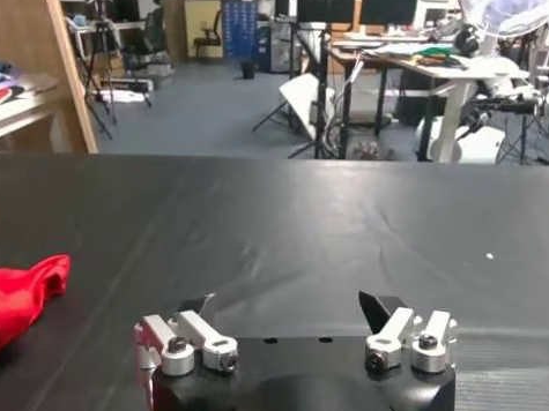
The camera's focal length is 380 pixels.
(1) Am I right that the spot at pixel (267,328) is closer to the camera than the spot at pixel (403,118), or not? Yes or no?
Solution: yes
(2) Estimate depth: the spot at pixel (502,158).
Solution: 2.74 metres
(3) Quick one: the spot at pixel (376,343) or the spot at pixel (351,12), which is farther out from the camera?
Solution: the spot at pixel (351,12)
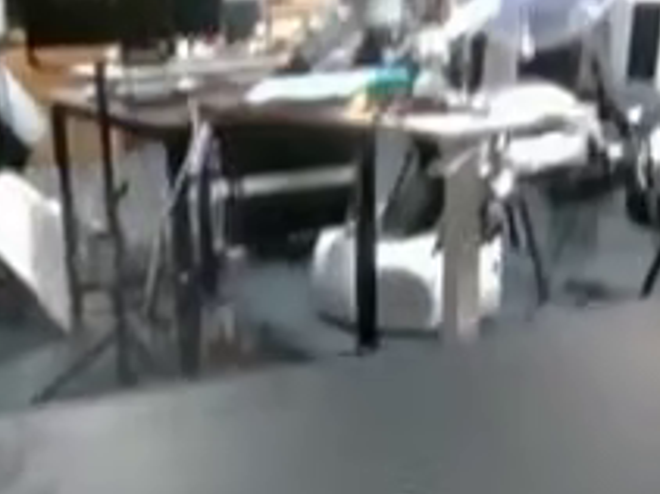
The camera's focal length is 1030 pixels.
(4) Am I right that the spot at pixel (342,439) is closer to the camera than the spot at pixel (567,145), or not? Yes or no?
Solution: yes
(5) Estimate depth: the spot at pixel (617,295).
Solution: 3.35 metres
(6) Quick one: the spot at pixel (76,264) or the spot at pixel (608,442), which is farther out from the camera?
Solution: the spot at pixel (76,264)
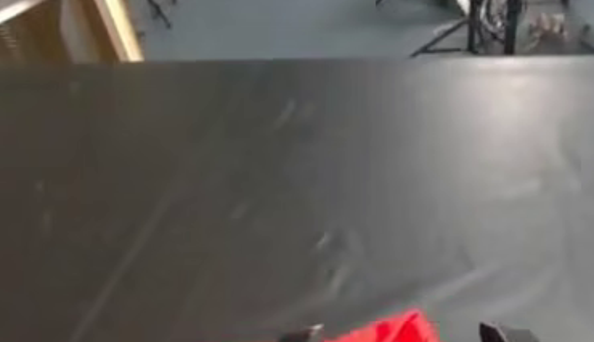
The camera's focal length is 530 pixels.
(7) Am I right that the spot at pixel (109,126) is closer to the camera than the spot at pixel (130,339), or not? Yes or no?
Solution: no
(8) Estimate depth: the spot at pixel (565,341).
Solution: 0.22 metres
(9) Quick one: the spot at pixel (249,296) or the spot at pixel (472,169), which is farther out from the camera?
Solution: the spot at pixel (472,169)
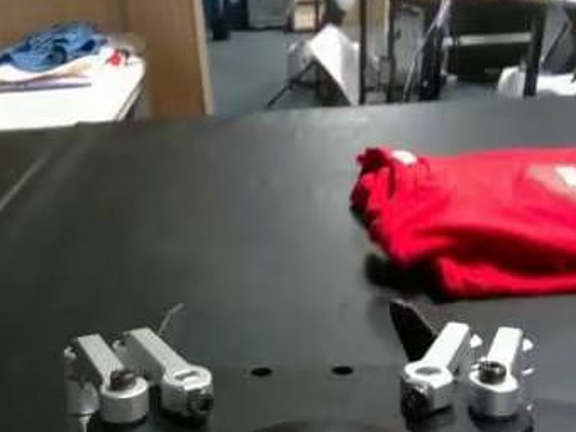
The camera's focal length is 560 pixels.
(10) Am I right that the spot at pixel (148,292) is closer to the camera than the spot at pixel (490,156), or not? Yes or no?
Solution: yes
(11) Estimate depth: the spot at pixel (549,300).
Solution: 0.37 metres
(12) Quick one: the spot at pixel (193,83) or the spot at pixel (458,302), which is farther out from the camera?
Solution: the spot at pixel (193,83)
